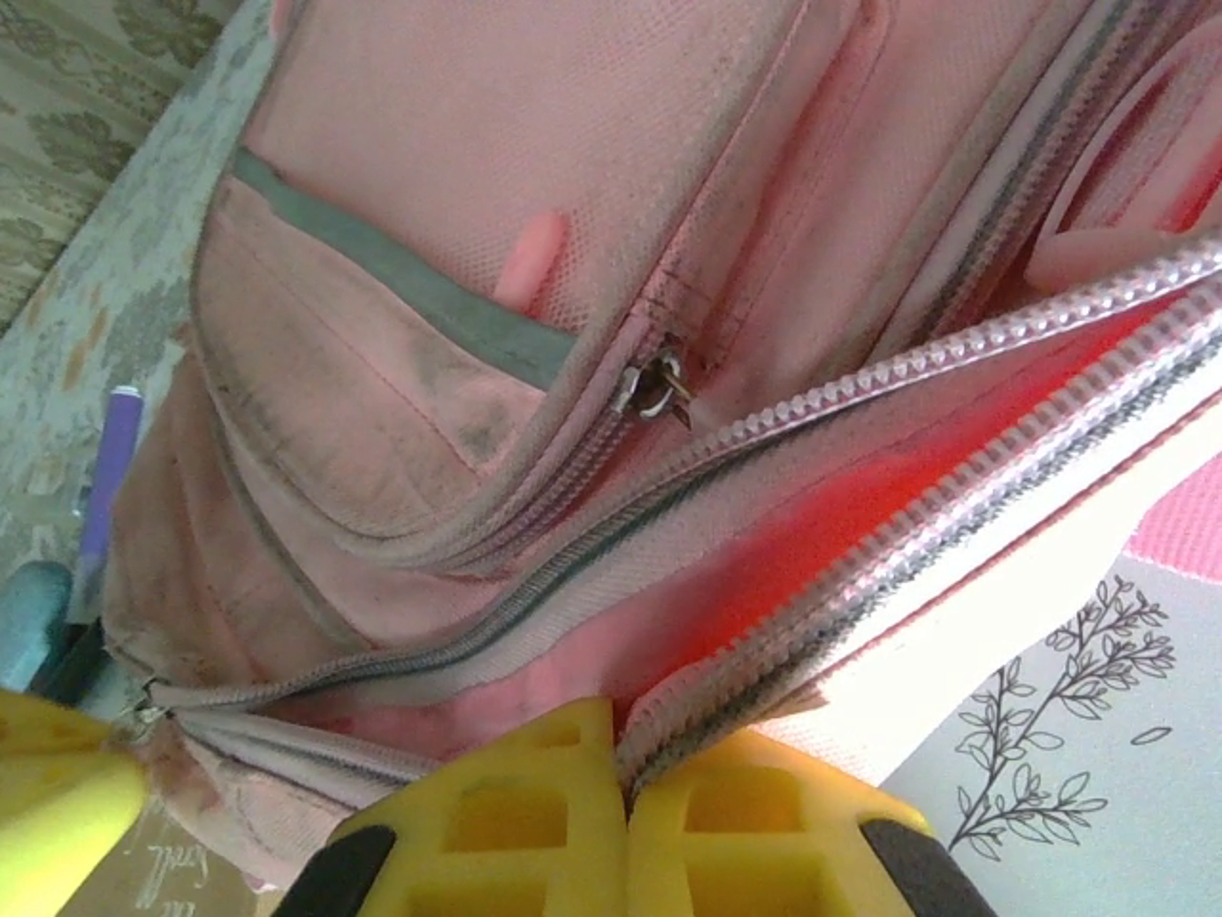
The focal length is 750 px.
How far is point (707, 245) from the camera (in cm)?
11.9
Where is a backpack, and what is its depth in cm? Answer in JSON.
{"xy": [718, 367], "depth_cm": 11.8}
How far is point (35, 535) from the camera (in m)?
0.500
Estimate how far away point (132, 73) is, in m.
0.537
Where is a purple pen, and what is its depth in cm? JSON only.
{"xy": [121, 428], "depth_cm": 41.6}
